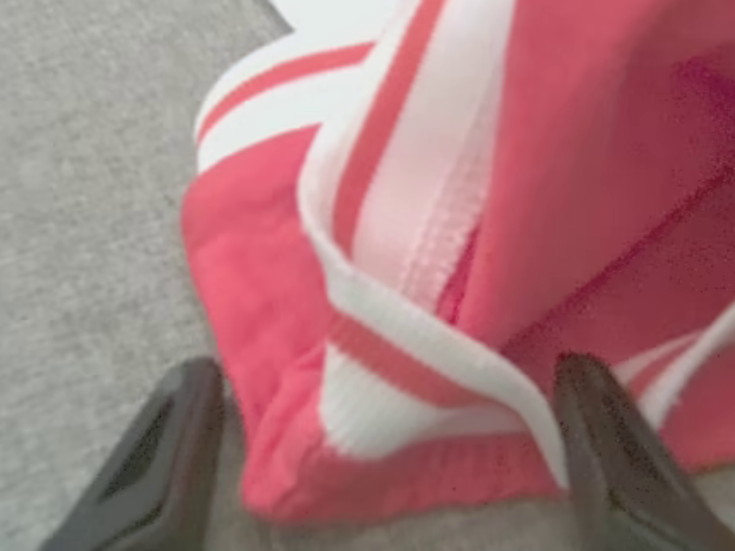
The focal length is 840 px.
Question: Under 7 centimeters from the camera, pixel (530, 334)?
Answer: no

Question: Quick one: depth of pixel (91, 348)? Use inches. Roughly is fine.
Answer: 4 inches

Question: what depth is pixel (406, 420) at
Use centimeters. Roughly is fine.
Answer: 9 centimeters

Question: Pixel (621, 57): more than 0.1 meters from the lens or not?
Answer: no

